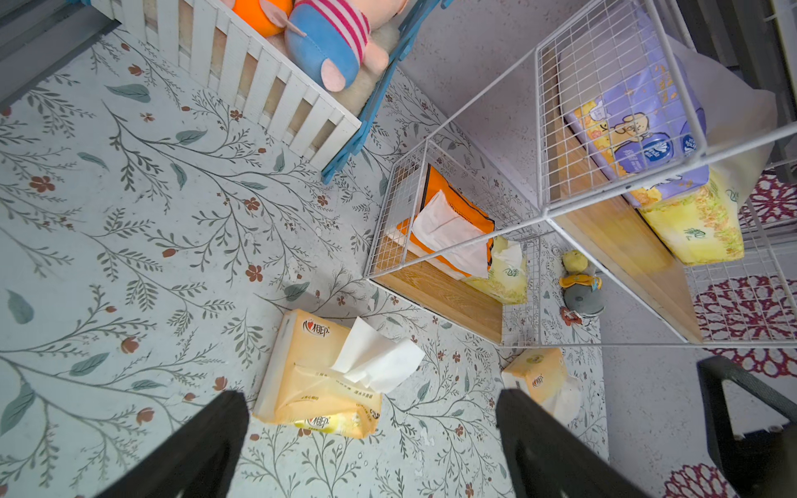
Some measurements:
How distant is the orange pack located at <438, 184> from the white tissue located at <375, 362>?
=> 22.9 centimeters
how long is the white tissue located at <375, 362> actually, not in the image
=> 7.2 centimeters
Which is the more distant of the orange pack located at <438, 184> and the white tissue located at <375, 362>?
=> the orange pack
